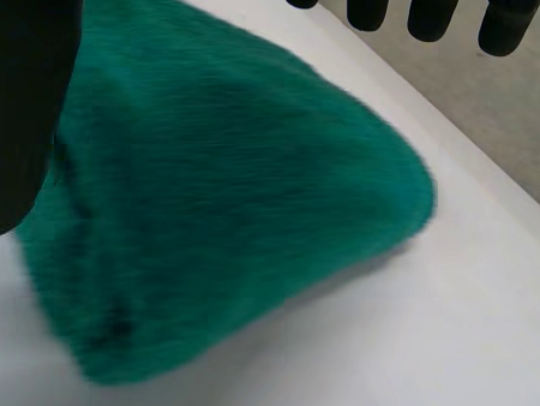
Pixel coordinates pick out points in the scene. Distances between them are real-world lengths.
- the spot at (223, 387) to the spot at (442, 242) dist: 22.9 cm
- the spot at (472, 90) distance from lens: 70.0 cm
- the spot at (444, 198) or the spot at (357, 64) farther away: the spot at (357, 64)
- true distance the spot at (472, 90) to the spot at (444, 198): 36.6 cm
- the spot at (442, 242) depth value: 33.8 cm
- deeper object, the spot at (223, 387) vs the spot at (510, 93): the spot at (510, 93)
